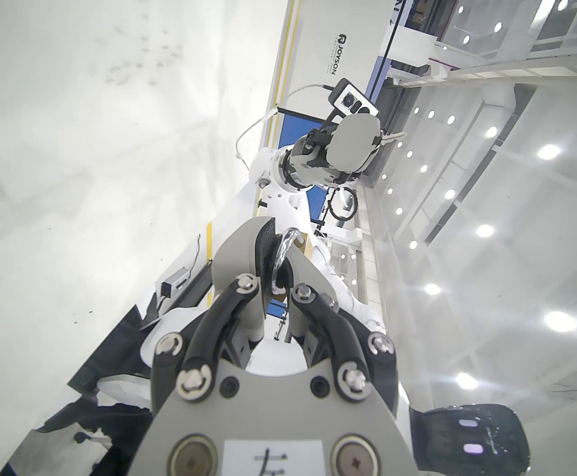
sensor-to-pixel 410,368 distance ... 14.7 feet
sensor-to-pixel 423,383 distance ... 13.7 feet
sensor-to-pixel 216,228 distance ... 7.6 feet
